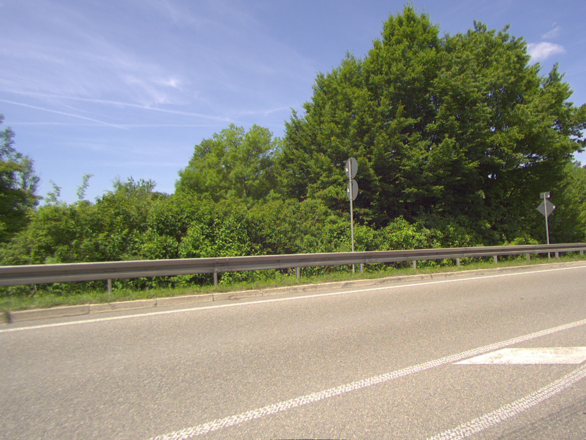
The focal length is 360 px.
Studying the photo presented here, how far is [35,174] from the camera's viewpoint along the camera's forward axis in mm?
34098

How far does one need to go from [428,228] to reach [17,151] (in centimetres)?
3139

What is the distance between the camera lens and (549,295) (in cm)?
729

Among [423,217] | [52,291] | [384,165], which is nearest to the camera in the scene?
[52,291]

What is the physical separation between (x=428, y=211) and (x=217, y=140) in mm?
17865

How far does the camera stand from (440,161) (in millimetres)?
14302

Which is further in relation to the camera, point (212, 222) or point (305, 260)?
point (212, 222)

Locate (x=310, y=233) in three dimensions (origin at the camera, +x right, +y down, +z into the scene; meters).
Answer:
(0.60, 0.44, 12.52)

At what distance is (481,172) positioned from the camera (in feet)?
56.0

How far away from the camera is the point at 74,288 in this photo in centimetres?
828

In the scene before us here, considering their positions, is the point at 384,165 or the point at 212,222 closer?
the point at 212,222

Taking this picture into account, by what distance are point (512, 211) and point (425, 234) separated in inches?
319

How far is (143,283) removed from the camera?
9234 mm

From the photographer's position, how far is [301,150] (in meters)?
14.7

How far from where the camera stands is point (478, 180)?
16530 mm

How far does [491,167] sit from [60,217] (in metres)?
17.4

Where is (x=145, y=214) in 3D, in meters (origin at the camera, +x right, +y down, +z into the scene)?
(-3.96, -0.15, 9.96)

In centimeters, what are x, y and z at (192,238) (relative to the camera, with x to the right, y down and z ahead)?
(-274, 50, 1001)

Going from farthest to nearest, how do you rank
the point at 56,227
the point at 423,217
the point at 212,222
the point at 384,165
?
1. the point at 384,165
2. the point at 423,217
3. the point at 212,222
4. the point at 56,227

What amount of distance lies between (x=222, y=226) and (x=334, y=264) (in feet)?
11.4

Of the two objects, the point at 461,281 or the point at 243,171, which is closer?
the point at 461,281

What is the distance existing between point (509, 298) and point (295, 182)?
11831 millimetres

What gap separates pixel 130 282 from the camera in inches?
357
